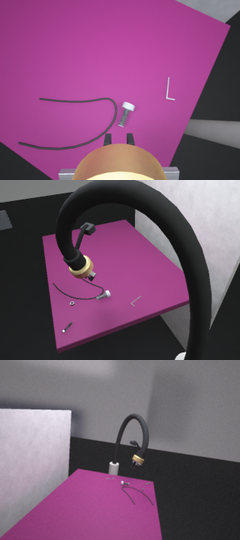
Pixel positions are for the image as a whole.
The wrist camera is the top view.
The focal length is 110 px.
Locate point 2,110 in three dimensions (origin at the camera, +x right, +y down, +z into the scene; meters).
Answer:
(-0.310, 0.055, 0.300)

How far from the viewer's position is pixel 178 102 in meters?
0.311

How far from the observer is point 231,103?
3.284 feet

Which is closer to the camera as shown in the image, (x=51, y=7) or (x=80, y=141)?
(x=80, y=141)

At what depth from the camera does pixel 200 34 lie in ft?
1.184

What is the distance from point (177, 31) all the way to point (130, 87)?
0.789 ft

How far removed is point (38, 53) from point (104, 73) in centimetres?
20.5

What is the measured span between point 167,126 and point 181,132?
0.128ft

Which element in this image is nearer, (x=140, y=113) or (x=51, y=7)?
(x=140, y=113)

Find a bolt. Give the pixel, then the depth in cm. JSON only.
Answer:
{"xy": [127, 109], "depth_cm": 28.5}

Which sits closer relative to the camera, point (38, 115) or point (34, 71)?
point (38, 115)

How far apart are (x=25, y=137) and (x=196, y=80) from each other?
48.0 centimetres

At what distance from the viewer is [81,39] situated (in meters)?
0.350

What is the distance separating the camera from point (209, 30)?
36.4 cm

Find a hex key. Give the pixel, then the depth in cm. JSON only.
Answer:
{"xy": [167, 91], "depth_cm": 31.5}

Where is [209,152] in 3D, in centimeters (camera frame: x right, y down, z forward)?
(71.8, 49.9, 91.1)

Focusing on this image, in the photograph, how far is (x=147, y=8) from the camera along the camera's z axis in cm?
38.0

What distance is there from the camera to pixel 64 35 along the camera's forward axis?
352 mm

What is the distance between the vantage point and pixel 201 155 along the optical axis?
904 mm
